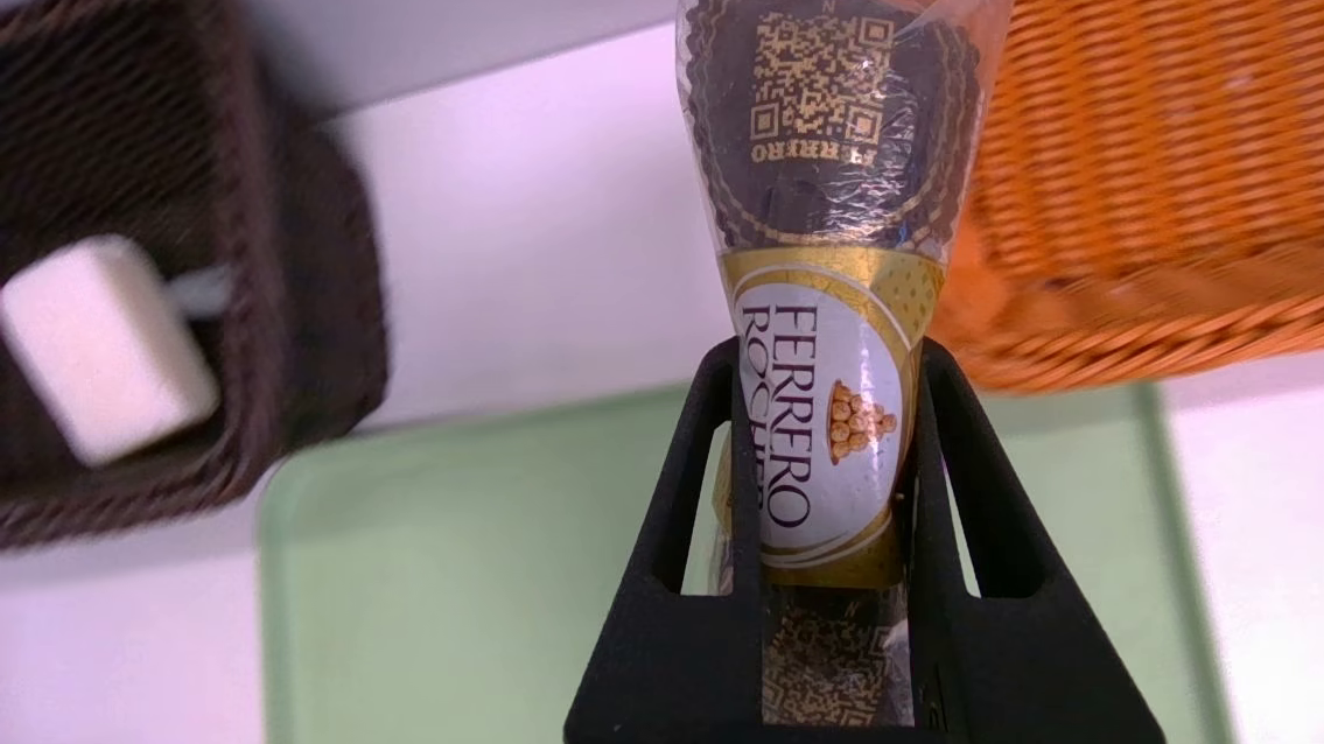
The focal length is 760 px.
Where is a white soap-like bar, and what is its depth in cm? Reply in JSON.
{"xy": [100, 344], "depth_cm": 32.2}
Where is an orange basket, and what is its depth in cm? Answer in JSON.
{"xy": [1231, 192], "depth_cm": 27.4}
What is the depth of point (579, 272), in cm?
34.3
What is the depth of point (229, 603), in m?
0.353
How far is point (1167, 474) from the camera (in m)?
0.272
